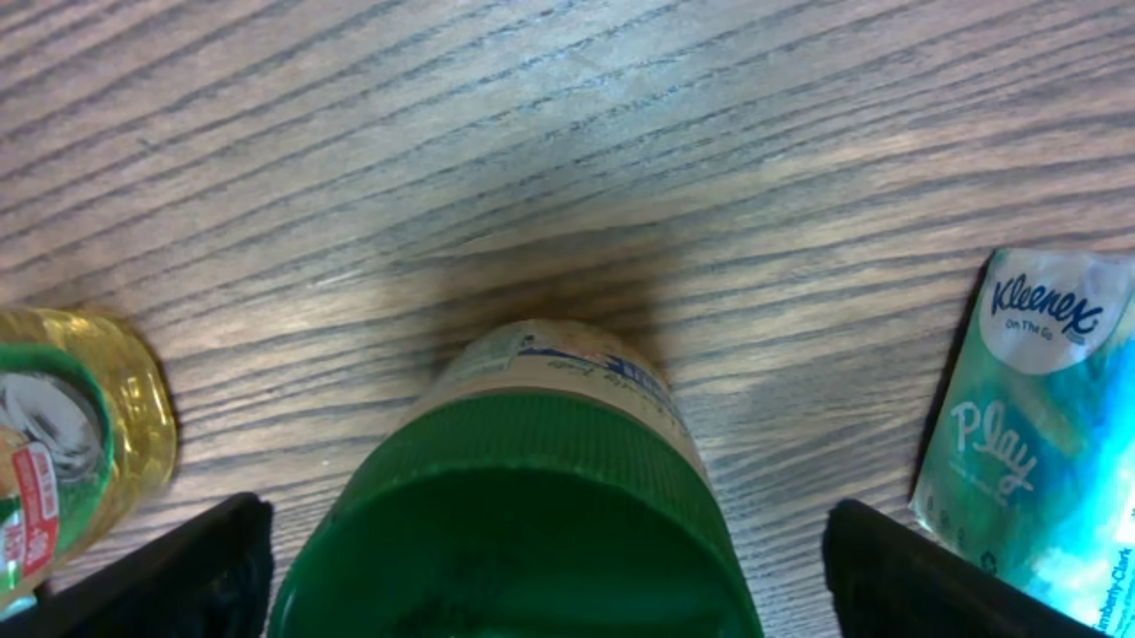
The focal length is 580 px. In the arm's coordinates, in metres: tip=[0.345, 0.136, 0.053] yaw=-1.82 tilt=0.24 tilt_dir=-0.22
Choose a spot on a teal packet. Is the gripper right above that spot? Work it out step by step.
Teal packet: at (1022, 502)
Going straight down, the gripper lands at: (561, 527)
Offset right in the image ≈ 0.095 m
Offset up in the image ≈ -0.007 m, after correcting for the viewing angle (in raw pixels, the point is above the landing spot)
Image right, in the arm's axes = (cos(yaw), sin(yaw)) = (cos(-1.82), sin(-1.82)) = (-0.247, -0.969)
Image up, in the arm's axes = (-sin(yaw), cos(yaw)) = (0.969, -0.247)
Move = offset right * image right + offset up * image up = 0.095 * (-0.247, -0.969) + (-0.007) * (0.969, -0.247) = (-0.030, -0.090) m
New position = tip + move = (0.345, 0.136) + (-0.030, -0.090) = (0.315, 0.046) m
Distance to move = sqrt((-0.030)^2 + (-0.090)^2) = 0.095 m
Lined up (within 0.02 m)? 0.095 >= 0.02, so no
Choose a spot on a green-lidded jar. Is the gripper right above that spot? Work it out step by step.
Green-lidded jar: at (522, 523)
Going straight down, the gripper lands at: (561, 527)
Offset right in the image ≈ -0.004 m
Offset up in the image ≈ 0.016 m
Image right, in the arm's axes = (cos(yaw), sin(yaw)) = (cos(-1.82), sin(-1.82)) = (-0.247, -0.969)
Image up, in the arm's axes = (-sin(yaw), cos(yaw)) = (0.969, -0.247)
Move = offset right * image right + offset up * image up = -0.004 * (-0.247, -0.969) + 0.016 * (0.969, -0.247) = (0.016, 0.000) m
New position = tip + move = (0.345, 0.136) + (0.016, 0.000) = (0.361, 0.136) m
Distance to move = sqrt(0.016^2 + 0.000^2) = 0.016 m
Lined up (within 0.02 m)? 0.016 < 0.02, so yes
